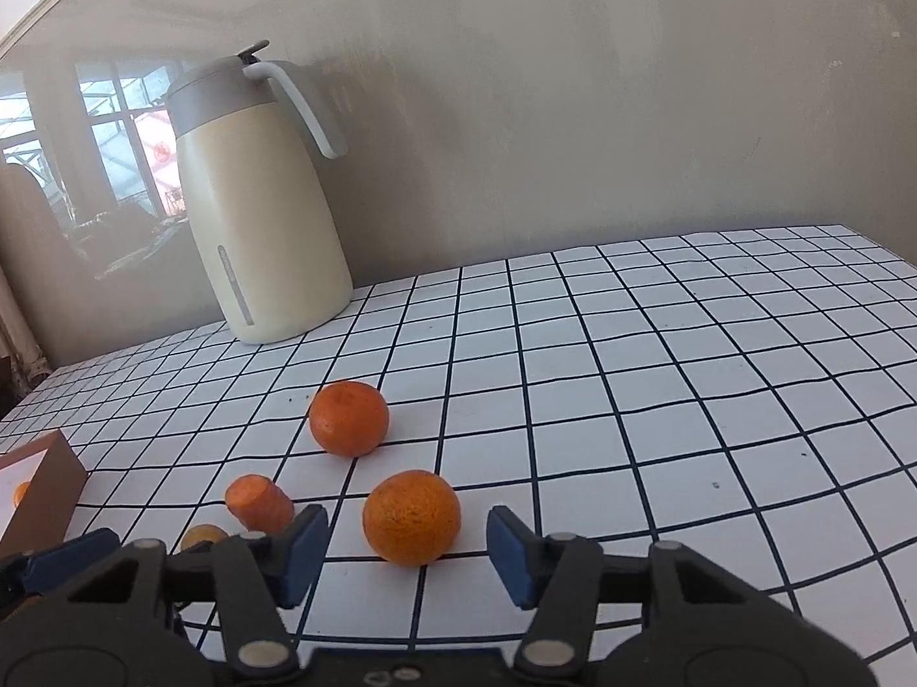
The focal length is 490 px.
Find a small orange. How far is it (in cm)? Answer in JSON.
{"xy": [349, 415], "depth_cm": 24.7}
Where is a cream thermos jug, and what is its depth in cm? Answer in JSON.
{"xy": [255, 202], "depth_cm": 37.6}
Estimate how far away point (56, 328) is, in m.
0.647
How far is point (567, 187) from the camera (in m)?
0.447
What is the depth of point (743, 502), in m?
0.164
